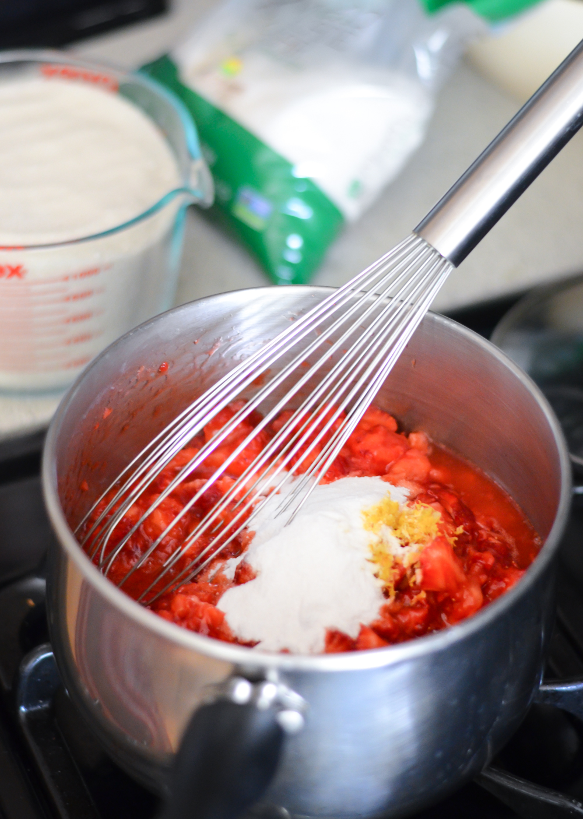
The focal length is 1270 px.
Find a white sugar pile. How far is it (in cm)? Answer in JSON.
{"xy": [309, 569], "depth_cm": 47.9}
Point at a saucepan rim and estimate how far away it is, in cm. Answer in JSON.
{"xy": [275, 657], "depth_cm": 39.4}
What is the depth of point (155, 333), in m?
0.523
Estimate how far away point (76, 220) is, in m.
0.622
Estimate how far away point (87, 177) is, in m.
0.651
